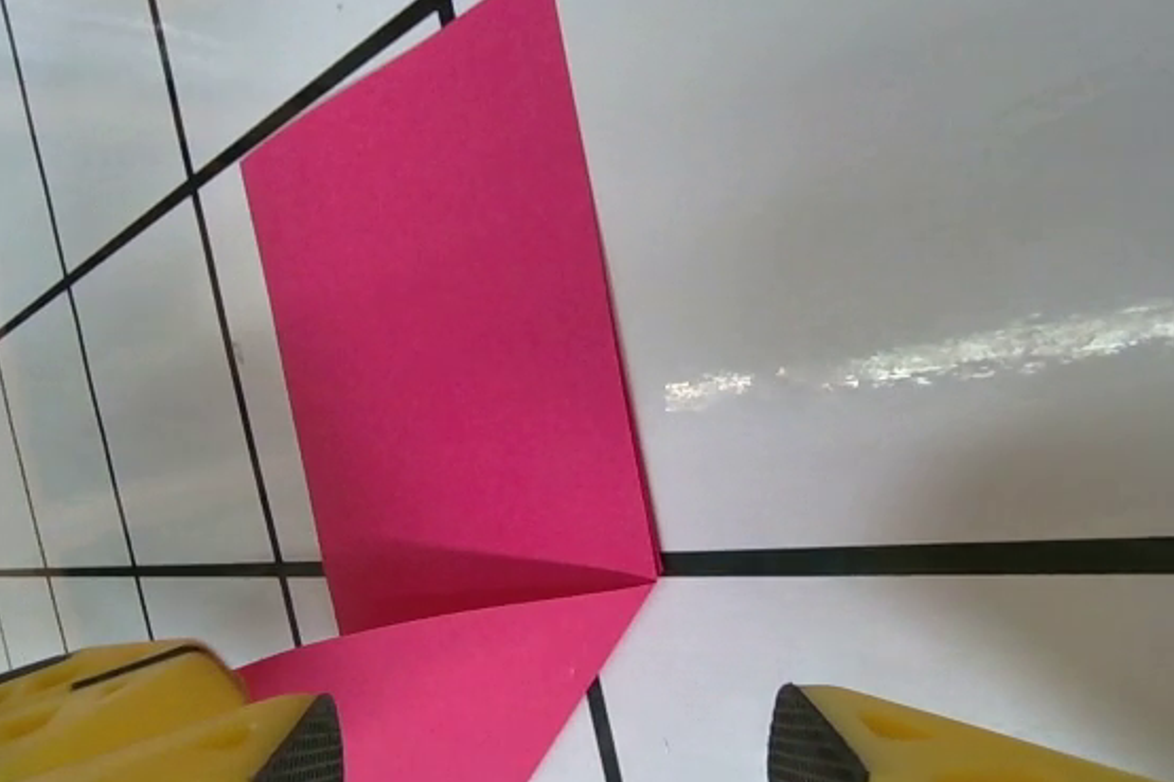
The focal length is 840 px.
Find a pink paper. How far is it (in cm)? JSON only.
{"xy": [422, 208], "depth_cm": 15.4}
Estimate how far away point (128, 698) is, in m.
0.130
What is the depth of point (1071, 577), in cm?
9.3
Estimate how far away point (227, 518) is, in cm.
22.9
